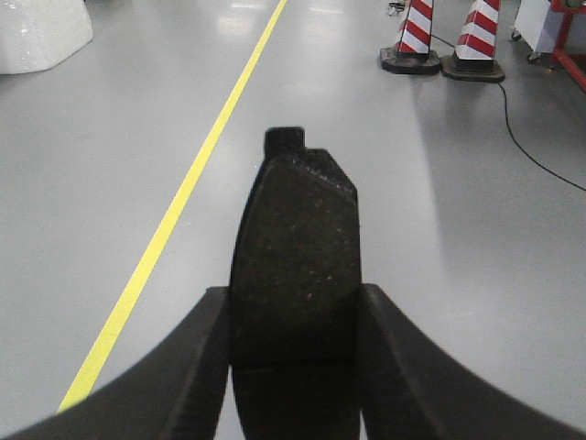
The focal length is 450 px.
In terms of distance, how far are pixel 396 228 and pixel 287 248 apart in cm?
161.8

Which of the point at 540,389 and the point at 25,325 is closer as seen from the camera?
the point at 540,389

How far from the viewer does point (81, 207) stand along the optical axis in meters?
1.73

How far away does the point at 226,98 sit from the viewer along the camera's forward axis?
8.214 ft

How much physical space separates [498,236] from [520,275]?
19.0 cm

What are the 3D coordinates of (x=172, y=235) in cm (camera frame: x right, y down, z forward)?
(-42.8, 10.4, 162.1)

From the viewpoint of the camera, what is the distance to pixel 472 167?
2.03m

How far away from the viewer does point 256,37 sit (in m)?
3.31

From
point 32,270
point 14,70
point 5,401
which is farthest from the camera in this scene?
point 14,70

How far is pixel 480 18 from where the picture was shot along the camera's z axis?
2.67 m

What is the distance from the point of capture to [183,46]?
10.275 ft

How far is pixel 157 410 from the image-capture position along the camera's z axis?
7.0 cm

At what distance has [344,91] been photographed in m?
2.62

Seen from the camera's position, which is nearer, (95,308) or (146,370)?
(146,370)

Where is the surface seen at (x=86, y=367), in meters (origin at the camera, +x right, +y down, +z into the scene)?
(-0.548, 0.429, 1.215)

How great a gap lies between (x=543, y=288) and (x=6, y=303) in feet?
5.49

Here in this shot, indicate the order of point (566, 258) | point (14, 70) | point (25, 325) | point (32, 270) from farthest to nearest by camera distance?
point (14, 70), point (566, 258), point (32, 270), point (25, 325)

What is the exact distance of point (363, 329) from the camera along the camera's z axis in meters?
0.11

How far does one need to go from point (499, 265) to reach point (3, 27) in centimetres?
278.9

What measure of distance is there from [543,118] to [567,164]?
0.45 metres

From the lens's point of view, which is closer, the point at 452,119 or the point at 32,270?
the point at 32,270

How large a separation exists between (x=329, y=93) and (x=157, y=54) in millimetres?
1224

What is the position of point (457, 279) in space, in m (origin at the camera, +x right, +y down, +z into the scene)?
(0.543, 0.241, 1.496)
